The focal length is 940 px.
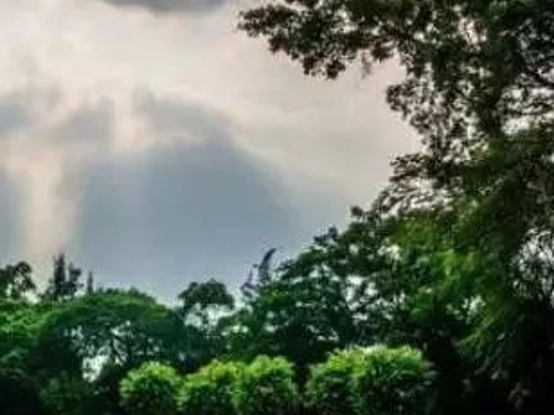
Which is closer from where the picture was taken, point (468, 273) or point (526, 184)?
point (526, 184)

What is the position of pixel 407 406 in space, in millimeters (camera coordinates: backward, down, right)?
(-20139, 4239, 2745)

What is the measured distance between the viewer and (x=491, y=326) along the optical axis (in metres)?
19.1

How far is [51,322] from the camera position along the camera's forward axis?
37.7 meters

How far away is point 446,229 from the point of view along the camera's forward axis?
13666 mm

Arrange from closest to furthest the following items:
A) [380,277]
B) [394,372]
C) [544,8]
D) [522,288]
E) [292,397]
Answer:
[544,8] → [522,288] → [394,372] → [292,397] → [380,277]

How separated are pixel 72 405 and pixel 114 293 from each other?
8.08 m

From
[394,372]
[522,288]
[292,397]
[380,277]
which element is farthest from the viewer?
[380,277]

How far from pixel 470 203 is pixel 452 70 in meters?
1.92

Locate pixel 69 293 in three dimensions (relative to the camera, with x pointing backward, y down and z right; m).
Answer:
(-54.64, 5.11, -12.32)

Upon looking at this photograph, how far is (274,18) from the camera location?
12443 millimetres

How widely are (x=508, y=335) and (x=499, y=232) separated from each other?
20.8 feet

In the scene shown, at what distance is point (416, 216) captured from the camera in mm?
13759

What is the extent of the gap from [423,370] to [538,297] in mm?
3793

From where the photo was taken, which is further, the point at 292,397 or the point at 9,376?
the point at 9,376

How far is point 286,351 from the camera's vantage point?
32209mm

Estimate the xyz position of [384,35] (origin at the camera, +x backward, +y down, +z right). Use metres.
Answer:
(-12.75, -2.25, 1.38)

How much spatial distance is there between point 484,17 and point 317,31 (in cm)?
208

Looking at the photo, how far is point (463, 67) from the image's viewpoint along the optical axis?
12.1 metres

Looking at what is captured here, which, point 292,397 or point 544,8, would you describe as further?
point 292,397

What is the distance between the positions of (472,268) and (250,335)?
687 inches

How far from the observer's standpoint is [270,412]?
24.1 m

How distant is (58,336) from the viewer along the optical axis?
37690 millimetres
